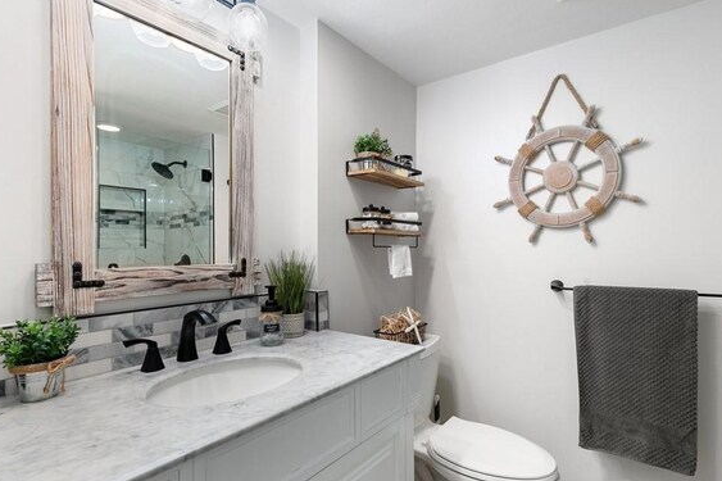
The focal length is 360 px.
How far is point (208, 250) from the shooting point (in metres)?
1.34

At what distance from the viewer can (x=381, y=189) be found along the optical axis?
79.1 inches

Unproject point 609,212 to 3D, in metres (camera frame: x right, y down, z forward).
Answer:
(1.15, -0.13, 1.65)

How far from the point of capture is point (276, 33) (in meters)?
1.61

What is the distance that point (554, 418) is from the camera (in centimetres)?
174

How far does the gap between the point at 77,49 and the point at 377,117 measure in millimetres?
1298

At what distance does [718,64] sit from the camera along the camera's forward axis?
56.5 inches

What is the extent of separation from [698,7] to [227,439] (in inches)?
89.3

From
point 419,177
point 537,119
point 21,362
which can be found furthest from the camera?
point 419,177

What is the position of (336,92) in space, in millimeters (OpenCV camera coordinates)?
(-113, -696, 1744)

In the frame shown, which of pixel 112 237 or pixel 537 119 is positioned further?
pixel 537 119

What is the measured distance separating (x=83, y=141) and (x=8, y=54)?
24 cm

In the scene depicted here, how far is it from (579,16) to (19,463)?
2248mm

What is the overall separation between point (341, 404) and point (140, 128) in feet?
3.41

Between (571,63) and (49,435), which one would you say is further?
(571,63)

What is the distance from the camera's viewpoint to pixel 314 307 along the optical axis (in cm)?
152

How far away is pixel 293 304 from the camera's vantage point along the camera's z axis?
4.81 feet

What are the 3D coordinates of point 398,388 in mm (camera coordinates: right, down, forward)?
(126, 495, 1199)

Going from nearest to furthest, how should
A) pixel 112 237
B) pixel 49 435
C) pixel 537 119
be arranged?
pixel 49 435
pixel 112 237
pixel 537 119

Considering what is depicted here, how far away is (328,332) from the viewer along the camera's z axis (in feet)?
4.94

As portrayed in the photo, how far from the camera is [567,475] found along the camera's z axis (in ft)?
5.56

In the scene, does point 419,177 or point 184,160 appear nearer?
point 184,160

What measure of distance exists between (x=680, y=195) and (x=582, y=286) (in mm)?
536
